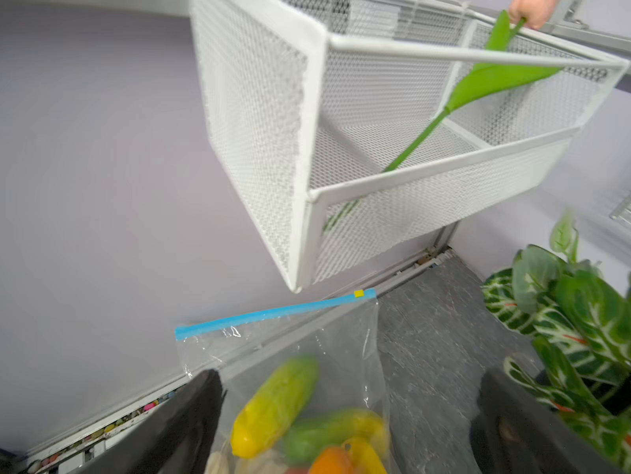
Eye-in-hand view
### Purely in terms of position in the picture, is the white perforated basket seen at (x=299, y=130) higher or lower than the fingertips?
Higher

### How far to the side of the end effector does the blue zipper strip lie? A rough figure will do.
Left by 21 centimetres

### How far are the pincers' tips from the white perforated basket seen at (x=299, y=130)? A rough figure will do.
8 centimetres

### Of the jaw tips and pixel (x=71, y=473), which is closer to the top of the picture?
The jaw tips

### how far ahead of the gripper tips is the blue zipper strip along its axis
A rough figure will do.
19 centimetres

